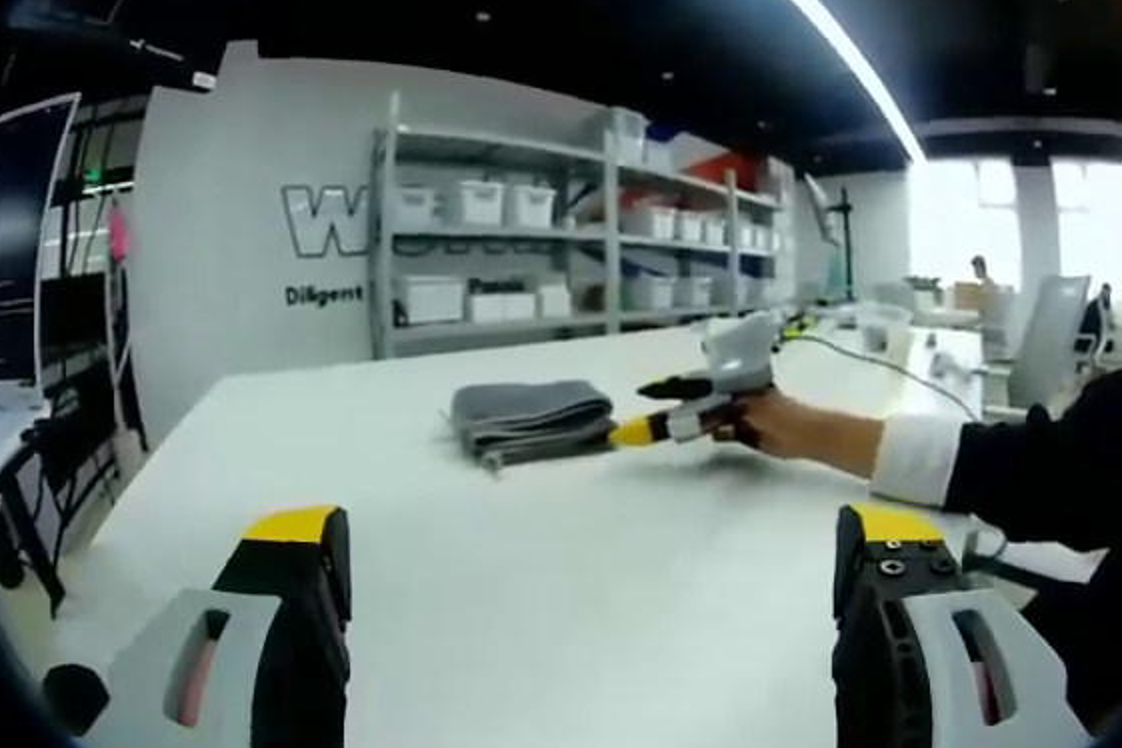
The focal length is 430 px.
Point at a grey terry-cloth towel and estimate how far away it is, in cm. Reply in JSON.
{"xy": [509, 425], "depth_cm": 45.2}
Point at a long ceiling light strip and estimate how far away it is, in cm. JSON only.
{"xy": [843, 41], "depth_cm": 198.8}
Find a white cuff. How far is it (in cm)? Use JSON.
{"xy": [919, 445], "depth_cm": 28.4}
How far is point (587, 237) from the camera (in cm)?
272.1
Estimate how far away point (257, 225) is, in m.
1.964
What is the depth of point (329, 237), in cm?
229.1
